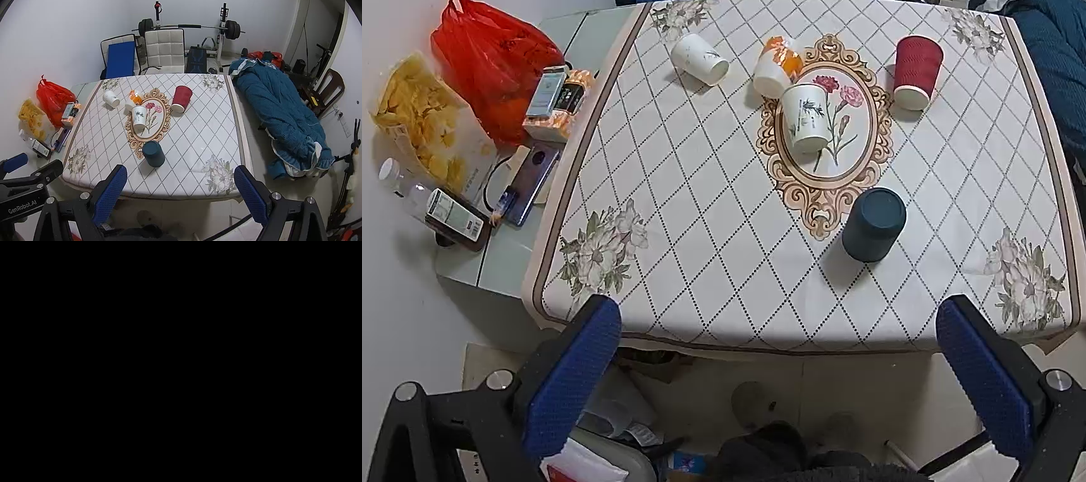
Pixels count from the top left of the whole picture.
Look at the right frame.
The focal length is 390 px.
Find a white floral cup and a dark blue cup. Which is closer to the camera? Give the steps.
White floral cup: pixel (805, 117), depth ≈ 55.4 cm
Dark blue cup: pixel (873, 225), depth ≈ 42.4 cm
Depths: 42.4 < 55.4
Closer: dark blue cup
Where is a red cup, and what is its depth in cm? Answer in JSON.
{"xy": [915, 70], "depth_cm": 58.1}
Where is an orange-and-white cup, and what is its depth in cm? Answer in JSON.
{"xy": [775, 65], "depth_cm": 59.6}
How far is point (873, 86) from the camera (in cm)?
65.2
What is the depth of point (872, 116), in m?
0.62
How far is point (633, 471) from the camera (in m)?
0.60
